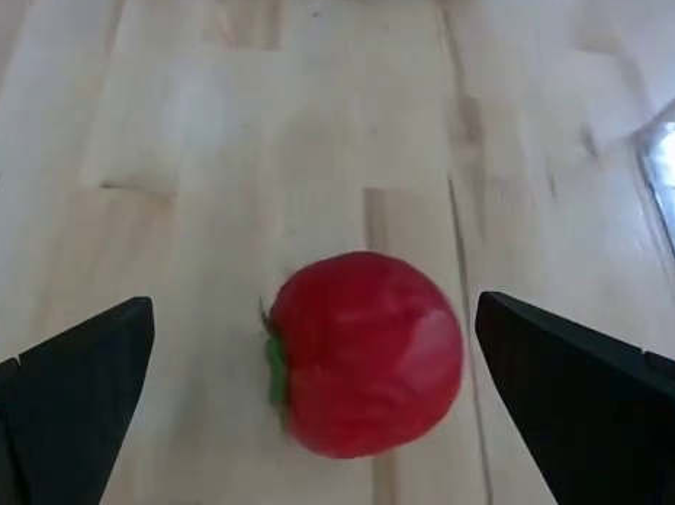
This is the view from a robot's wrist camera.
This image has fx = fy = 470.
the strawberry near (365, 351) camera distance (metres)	0.133
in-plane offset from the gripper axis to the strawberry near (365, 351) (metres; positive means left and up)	(-0.013, -0.020)
